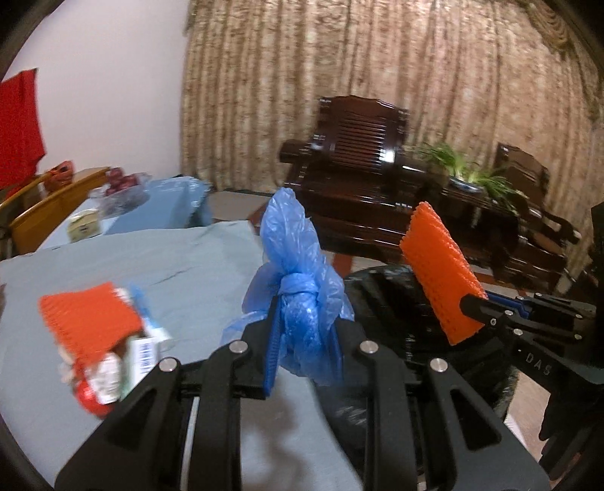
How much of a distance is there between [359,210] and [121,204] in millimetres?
1142

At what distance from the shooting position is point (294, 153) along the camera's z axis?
122.9 centimetres

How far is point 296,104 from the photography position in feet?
5.894

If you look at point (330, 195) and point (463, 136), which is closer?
point (330, 195)

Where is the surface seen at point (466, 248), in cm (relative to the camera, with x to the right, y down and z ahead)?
(117.1, 0.0, 138.1)

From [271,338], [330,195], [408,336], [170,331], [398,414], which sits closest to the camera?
[398,414]

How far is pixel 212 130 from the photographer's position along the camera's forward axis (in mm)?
2038

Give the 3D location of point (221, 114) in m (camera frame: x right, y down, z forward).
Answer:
(-0.830, -1.333, 1.939)

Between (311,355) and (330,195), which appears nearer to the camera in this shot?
(311,355)

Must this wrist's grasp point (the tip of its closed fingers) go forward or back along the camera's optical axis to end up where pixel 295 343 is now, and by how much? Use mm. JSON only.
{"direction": "back", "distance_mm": 22}

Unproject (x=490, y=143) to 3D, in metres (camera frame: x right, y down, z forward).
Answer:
(1.643, -0.928, 1.400)

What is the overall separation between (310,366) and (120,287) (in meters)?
0.423

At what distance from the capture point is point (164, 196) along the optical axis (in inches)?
29.67

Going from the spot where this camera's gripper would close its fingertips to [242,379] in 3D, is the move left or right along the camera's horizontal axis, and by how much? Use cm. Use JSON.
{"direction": "left", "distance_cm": 2.0}

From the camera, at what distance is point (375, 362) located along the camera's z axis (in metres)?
0.069

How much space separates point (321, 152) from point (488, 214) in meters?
1.503

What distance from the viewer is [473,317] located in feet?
0.451

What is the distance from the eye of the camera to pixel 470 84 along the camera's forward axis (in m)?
1.210

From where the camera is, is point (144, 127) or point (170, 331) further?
point (144, 127)

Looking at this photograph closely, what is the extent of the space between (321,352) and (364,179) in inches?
68.53

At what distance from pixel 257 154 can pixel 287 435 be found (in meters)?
2.261

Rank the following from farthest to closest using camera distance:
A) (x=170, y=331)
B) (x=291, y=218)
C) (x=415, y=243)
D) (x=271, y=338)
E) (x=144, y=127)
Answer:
(x=144, y=127)
(x=170, y=331)
(x=415, y=243)
(x=291, y=218)
(x=271, y=338)

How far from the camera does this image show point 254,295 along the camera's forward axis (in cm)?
13.6

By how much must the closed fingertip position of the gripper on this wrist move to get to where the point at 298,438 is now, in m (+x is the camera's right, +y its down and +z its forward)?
(-0.005, 0.156, 0.046)

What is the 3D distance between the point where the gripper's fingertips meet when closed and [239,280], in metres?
0.283

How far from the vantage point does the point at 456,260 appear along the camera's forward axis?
164mm

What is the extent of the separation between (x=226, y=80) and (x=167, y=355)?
2.409m
